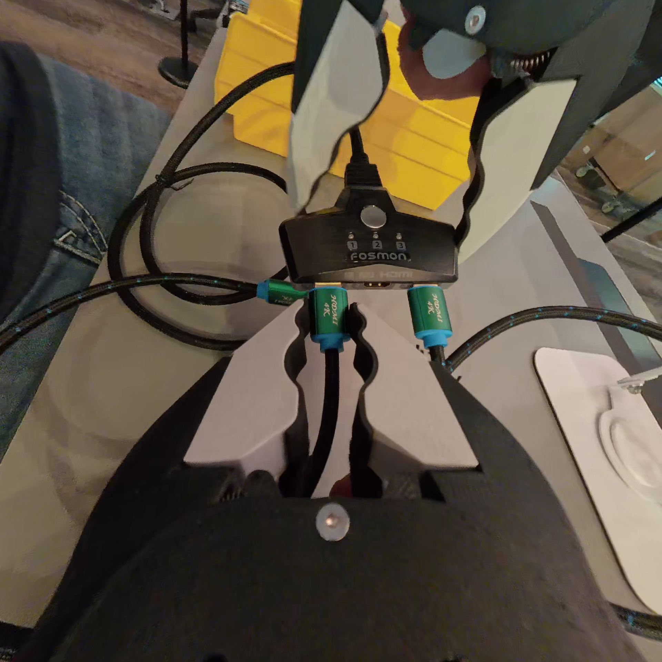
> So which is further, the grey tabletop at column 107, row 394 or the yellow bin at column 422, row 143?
That would be the yellow bin.
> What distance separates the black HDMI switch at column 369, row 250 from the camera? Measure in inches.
The depth is 5.6 in.
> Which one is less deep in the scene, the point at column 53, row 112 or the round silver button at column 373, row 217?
The round silver button at column 373, row 217 is closer to the camera.
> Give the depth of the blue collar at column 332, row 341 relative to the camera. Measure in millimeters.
I'd estimate 129 mm.
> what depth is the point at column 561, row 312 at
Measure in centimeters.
Roughly 14.2 cm from the viewpoint.
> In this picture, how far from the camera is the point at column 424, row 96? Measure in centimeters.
14.3 cm.
